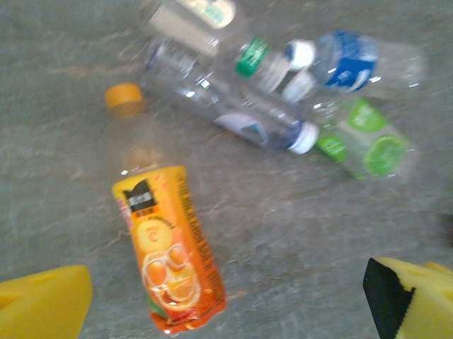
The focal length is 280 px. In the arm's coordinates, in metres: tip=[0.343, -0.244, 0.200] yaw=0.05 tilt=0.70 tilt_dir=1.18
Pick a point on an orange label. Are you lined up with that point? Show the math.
Orange label: at (181, 280)
Spot straight below the gripper: (173, 244)
Error right in the image ≈ 0.007 m
Error up in the image ≈ -0.027 m
Image right, in the arm's axes = (cos(yaw), sin(yaw)) = (cos(0.05), sin(0.05)) = (0.999, 0.050)
Image up, in the arm's axes = (-sin(yaw), cos(yaw)) = (-0.050, 0.999)
Move = error right * image right + error up * image up = 0.007 * (0.999, 0.050) + (-0.027) * (-0.050, 0.999) = (0.008, -0.027) m
Goal = tip + move = (0.343, -0.244) + (0.008, -0.027) = (0.351, -0.271) m
Length of the move = sqrt(0.008^2 + (-0.027)^2) = 0.028 m
Lined up (within 0.02 m)? 0.028 >= 0.02, so no
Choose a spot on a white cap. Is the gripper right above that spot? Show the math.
White cap: at (301, 51)
Spot straight below the gripper: (173, 244)
Error right in the image ≈ 0.131 m
Error up in the image ≈ 0.190 m
Image right, in the arm's axes = (cos(yaw), sin(yaw)) = (cos(0.05), sin(0.05)) = (0.999, 0.050)
Image up, in the arm's axes = (-sin(yaw), cos(yaw)) = (-0.050, 0.999)
Move = error right * image right + error up * image up = 0.131 * (0.999, 0.050) + 0.190 * (-0.050, 0.999) = (0.121, 0.196) m
Goal = tip + move = (0.343, -0.244) + (0.121, 0.196) = (0.464, -0.048) m
Length of the move = sqrt(0.121^2 + 0.196^2) = 0.230 m
Lined up (within 0.02 m)? 0.230 >= 0.02, so no
